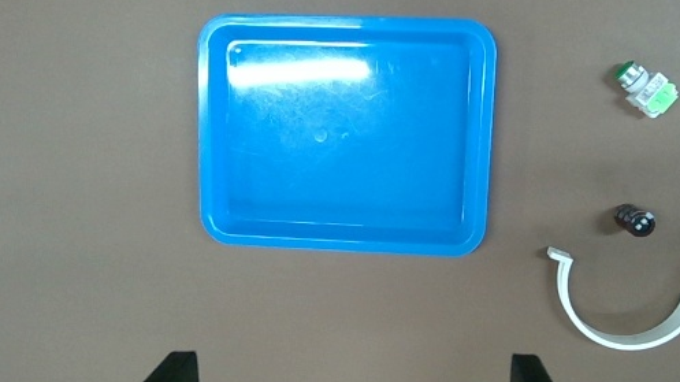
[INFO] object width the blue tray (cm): 33
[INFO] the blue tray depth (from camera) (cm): 63
